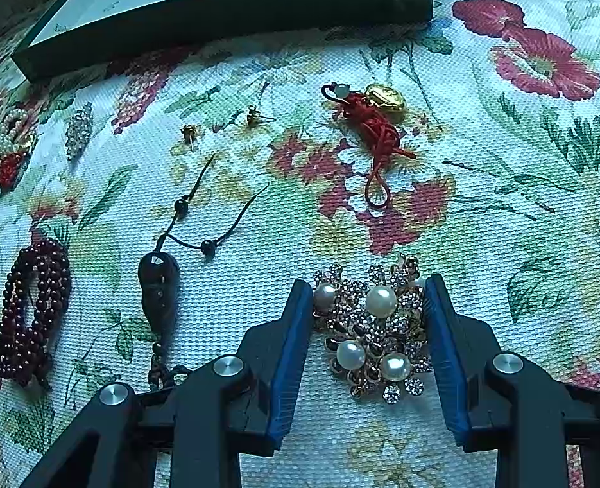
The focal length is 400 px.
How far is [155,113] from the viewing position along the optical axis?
0.20 m

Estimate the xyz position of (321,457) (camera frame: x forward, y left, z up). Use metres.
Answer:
(0.114, -0.004, -0.069)

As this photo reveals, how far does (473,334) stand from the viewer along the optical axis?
8.8 centimetres

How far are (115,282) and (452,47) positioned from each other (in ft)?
0.67

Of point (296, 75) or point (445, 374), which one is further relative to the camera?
point (296, 75)

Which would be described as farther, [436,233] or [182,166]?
[182,166]

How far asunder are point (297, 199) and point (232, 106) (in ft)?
0.23

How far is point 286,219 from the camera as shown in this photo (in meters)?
0.15

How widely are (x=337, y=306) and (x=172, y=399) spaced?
0.06m

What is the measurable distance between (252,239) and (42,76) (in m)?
0.27

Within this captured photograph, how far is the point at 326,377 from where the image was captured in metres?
0.12

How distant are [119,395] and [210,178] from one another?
0.12m

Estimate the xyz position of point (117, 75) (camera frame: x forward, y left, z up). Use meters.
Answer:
(0.233, 0.131, 0.109)

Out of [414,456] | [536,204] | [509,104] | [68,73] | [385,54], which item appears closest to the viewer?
[414,456]

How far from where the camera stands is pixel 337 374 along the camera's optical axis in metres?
0.12

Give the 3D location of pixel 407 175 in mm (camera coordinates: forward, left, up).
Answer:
(152, -43, 27)

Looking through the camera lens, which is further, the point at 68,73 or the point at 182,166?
the point at 68,73

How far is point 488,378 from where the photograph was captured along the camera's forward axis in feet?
0.24

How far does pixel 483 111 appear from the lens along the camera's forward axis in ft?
0.52

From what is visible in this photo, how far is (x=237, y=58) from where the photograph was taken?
21.0cm

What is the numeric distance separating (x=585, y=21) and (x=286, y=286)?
9.52 inches

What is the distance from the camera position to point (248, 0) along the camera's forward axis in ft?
0.63

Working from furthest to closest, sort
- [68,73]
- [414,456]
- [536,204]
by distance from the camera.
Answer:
[68,73] > [536,204] > [414,456]
